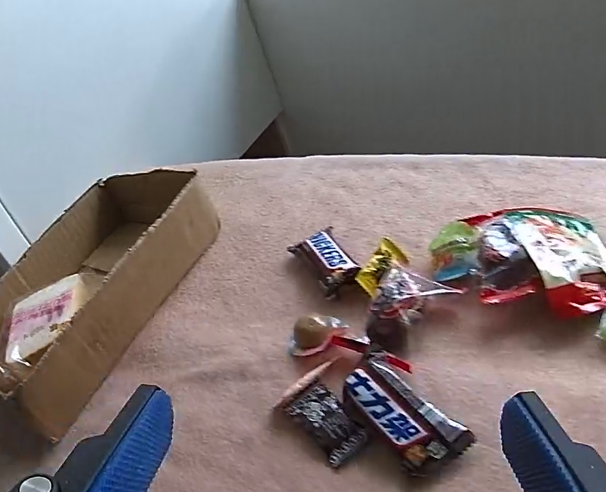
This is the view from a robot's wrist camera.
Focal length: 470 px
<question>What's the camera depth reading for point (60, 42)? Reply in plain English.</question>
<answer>It's about 49.5 cm away.</answer>
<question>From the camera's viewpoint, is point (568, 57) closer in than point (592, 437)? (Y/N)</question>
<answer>N</answer>
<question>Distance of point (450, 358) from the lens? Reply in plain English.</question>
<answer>Close to 26.1 cm.</answer>
